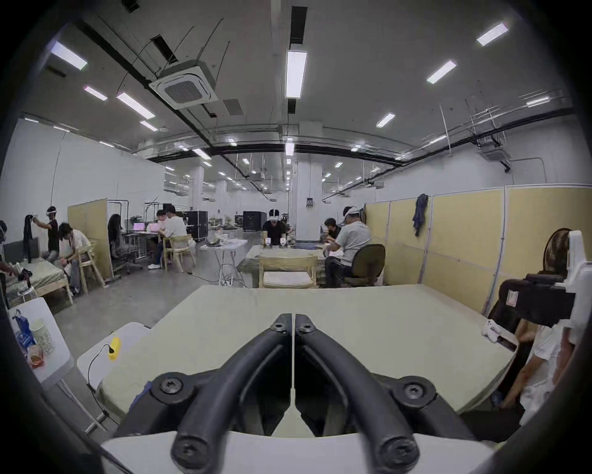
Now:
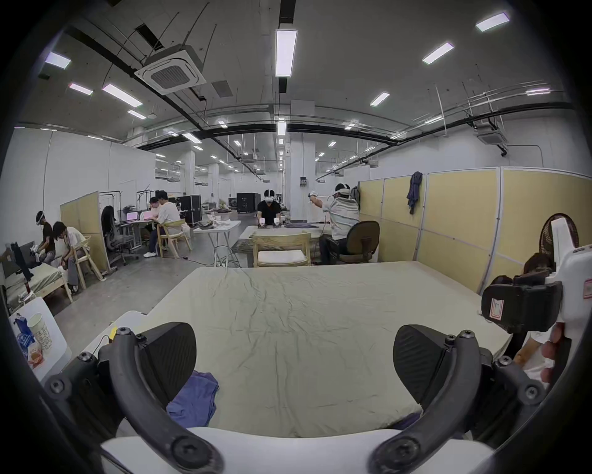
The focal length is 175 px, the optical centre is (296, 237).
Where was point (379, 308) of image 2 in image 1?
[385, 332]
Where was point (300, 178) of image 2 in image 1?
[306, 199]
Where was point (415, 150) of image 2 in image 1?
[420, 170]
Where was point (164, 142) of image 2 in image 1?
[174, 156]
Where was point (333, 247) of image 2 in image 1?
[338, 269]
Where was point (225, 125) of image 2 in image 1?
[234, 143]
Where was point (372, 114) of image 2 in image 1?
[378, 135]
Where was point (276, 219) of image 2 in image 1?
[282, 240]
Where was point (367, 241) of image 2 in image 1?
[372, 264]
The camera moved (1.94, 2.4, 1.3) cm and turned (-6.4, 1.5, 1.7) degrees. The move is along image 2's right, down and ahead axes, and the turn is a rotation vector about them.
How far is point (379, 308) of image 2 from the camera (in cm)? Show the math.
Match in image 1: (385, 332)
Lens distortion: too large to triangulate
Depth by eye ≈ 78.7 cm
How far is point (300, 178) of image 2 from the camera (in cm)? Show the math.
Match in image 1: (306, 199)
Lens distortion: small
With the camera's turn undone = (306, 199) rotated by (6.4, -1.5, -1.7) degrees = (300, 178)
Parallax in x = 300 - 300 = 0 px, too small to triangulate
Depth by eye ≈ 660.7 cm
